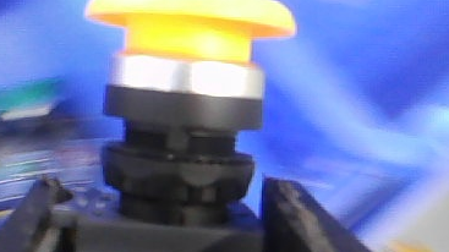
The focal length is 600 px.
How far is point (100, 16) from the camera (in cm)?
10.1
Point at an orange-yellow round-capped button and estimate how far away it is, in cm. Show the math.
Position in the image: (193, 21)
Edge pixels: (86, 11), (294, 31)
Span in pixels = sqrt((294 - 86)^2 + (31 - 11)^2) = 209 px
Physical span: about 3.6 cm
Distance from the camera = focal length * physical span / span in pixels = 600 * 3.6 / 209 = 10.3 cm
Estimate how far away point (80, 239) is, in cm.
9.2
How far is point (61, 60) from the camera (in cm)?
39.0
